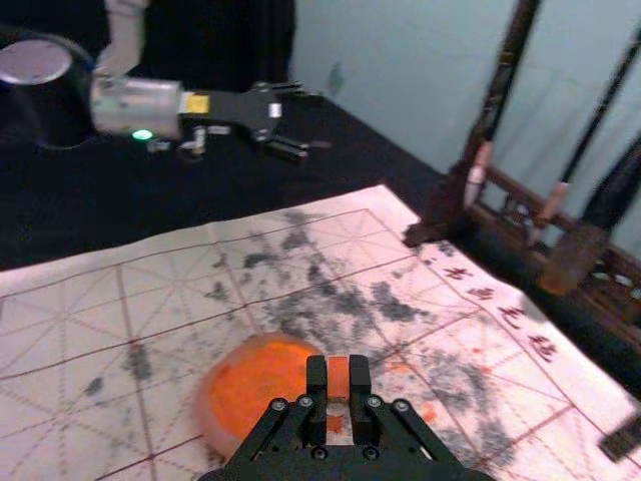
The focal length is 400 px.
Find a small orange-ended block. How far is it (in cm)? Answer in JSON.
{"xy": [339, 366], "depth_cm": 15.3}
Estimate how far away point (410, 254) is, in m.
0.439
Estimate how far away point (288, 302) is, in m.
0.370
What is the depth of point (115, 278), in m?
0.377
